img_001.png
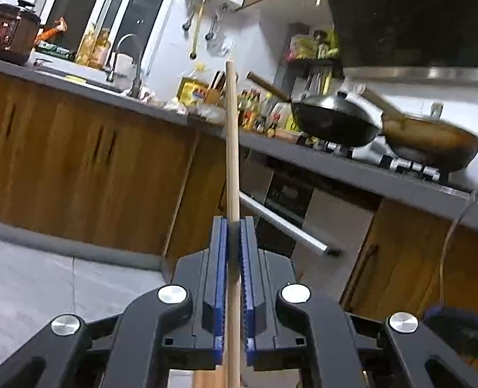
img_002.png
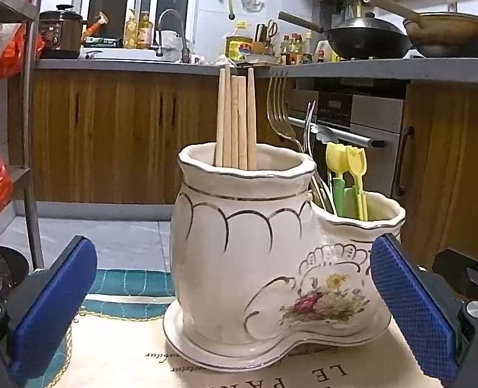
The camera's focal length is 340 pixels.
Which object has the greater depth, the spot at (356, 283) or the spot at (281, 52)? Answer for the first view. spot at (281, 52)
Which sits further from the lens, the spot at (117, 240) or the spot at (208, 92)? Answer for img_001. spot at (208, 92)
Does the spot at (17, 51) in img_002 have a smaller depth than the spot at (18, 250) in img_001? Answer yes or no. Yes
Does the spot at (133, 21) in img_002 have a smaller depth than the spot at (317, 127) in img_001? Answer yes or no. No
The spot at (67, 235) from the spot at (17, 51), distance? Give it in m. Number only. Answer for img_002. 0.83
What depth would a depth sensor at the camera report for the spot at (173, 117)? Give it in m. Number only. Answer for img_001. 1.46
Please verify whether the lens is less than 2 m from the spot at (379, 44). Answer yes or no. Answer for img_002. Yes
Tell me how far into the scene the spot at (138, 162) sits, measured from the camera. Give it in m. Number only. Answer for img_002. 1.59
